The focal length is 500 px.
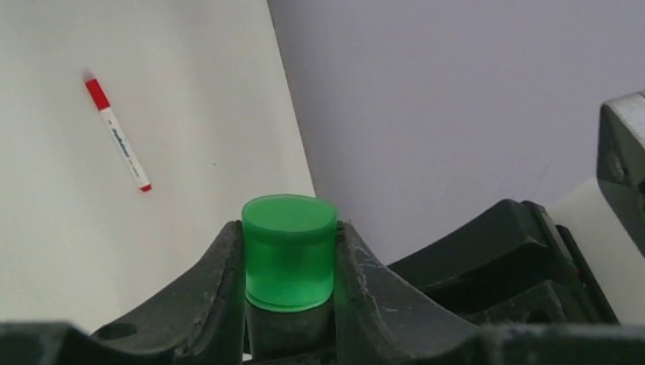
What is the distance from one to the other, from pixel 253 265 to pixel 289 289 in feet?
0.040

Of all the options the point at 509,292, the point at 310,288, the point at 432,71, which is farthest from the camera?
the point at 432,71

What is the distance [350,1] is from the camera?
68.9cm

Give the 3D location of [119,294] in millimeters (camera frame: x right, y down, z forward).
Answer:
(-198, 109, 479)

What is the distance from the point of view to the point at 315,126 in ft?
2.540

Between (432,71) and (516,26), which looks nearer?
(516,26)

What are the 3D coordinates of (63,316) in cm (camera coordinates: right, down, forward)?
(-23.2, 12.0, 43.6)

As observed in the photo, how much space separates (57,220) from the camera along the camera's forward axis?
442 millimetres

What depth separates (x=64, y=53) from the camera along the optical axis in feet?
1.517

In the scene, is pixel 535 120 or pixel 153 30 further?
pixel 535 120

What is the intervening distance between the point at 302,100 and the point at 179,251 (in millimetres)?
334

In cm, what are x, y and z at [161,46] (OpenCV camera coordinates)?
(-18.1, -15.3, 55.0)

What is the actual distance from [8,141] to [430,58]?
0.486 meters

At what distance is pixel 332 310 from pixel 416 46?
55.4 centimetres

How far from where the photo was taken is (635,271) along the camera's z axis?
157 millimetres

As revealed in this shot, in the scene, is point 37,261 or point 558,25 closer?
point 37,261

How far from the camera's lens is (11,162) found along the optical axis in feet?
1.364

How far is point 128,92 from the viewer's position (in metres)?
0.512

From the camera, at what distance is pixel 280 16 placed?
2.489ft

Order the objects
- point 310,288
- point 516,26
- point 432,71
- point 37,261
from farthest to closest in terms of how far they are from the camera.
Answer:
point 432,71 > point 516,26 > point 37,261 > point 310,288

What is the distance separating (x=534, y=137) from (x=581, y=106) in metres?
0.059

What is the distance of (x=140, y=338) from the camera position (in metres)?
0.069

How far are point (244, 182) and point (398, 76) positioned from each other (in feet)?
0.823
